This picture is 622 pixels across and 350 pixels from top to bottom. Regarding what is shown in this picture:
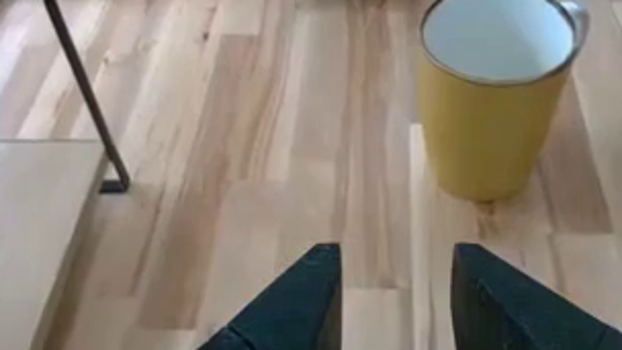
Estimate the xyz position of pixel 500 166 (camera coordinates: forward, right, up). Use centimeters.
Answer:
(42.2, 12.2, 0.5)

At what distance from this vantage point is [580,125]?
0.491 metres

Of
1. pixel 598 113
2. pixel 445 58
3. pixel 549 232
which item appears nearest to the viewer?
pixel 445 58

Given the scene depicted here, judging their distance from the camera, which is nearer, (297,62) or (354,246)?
(354,246)

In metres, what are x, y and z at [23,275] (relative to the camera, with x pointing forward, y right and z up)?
(0.394, -0.167, -0.058)

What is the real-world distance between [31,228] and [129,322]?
0.274ft

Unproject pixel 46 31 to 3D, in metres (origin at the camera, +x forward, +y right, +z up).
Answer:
(0.629, -0.247, 0.134)

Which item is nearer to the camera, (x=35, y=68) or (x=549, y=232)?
(x=549, y=232)

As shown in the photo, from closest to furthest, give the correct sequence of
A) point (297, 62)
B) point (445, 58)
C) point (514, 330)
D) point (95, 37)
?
point (514, 330)
point (445, 58)
point (297, 62)
point (95, 37)

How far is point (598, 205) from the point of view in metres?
0.441

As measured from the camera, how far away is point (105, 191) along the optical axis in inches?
19.32

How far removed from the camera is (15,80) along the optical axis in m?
0.586

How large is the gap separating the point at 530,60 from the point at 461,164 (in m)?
0.082

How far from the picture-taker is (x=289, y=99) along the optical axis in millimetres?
539

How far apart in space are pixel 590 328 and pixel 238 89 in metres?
0.496

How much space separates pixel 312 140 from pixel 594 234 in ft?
0.696

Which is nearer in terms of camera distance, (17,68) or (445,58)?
(445,58)

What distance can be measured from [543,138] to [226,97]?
0.848 feet

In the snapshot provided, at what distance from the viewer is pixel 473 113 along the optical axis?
0.385 meters

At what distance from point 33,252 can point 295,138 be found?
201 mm

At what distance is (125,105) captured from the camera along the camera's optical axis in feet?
1.809

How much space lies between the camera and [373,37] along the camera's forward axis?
0.582m

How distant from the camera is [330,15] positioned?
608 millimetres
